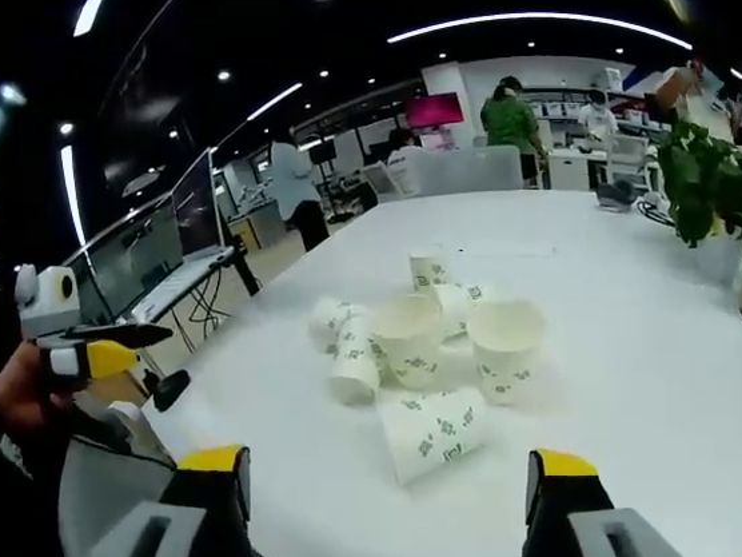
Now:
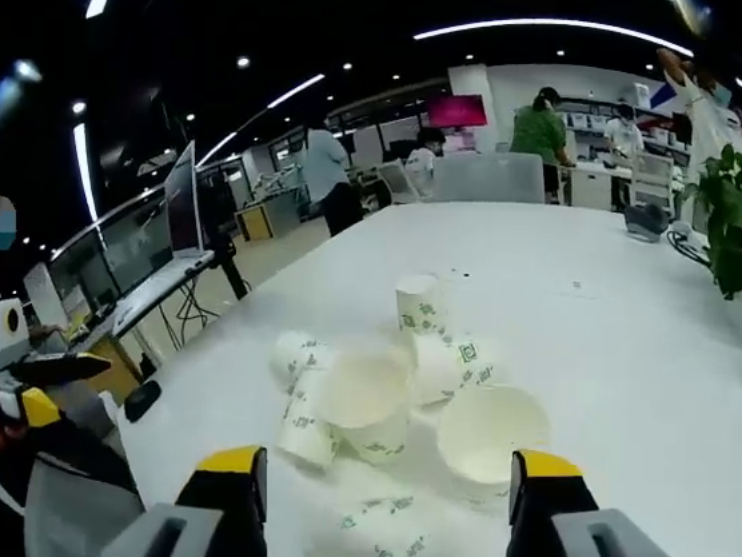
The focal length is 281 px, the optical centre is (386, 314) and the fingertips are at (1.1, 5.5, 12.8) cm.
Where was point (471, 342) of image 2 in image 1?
[476, 285]
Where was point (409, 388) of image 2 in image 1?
[435, 319]
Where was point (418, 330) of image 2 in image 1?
[432, 285]
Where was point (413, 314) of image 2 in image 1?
[426, 274]
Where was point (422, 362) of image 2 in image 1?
[442, 301]
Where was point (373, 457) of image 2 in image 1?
[412, 379]
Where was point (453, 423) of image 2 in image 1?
[477, 322]
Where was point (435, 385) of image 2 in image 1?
[454, 319]
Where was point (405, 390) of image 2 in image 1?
[433, 319]
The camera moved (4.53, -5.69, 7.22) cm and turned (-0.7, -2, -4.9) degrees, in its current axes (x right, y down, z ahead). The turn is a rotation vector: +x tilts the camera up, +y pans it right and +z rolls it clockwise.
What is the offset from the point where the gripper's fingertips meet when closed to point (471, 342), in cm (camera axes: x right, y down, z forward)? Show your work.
In image 1: (476, 285)
Lens distortion: small
Corrected for the turn = (476, 285) rotated by (0.7, 2, 4.9) degrees = (489, 289)
Shift in y = 289 - 342 = -53 px
Pixels from centre = 289 - 314 = -25 px
Depth = (focal length * move down - pixels from centre * move ahead) / shift = (281 * (-5.69) - (-25) * 7.22) / (-53) = (-1598.89 - (-180.5)) / (-53) = -1418.39 / (-53) = 26.8 cm
Right of the camera: about 8.5 cm
Down from the camera: about 2.8 cm
Offset = (right, down, depth) - fingertips = (8.5, 2.8, 26.8) - (1.1, 5.5, 12.8) = (7.4, -2.7, 14.0) cm
Between the fingers? no
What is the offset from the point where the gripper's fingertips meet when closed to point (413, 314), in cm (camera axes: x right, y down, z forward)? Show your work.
In image 1: (426, 274)
Lens distortion: small
Corrected for the turn = (426, 274) rotated by (0.7, 2, 4.9) degrees = (440, 274)
Shift in y = 274 - 314 = -40 px
Pixels from centre = 274 - 314 = -40 px
Depth = (focal length * move down - pixels from centre * move ahead) / shift = (281 * (-5.69) - (-40) * 7.22) / (-40) = (-1598.89 - (-288.8)) / (-40) = -1310.09 / (-40) = 32.8 cm
Right of the camera = (x - centre x) * depth / focal length = (413 - 386) * 32.8 / 281 = 3.2 cm
Down from the camera = (y - centre y) * depth / focal length = (314 - 314) * 32.8 / 281 = 0.0 cm
Offset = (right, down, depth) - fingertips = (3.2, 0.0, 32.8) - (1.1, 5.5, 12.8) = (2.1, -5.5, 20.0) cm
Between the fingers? no
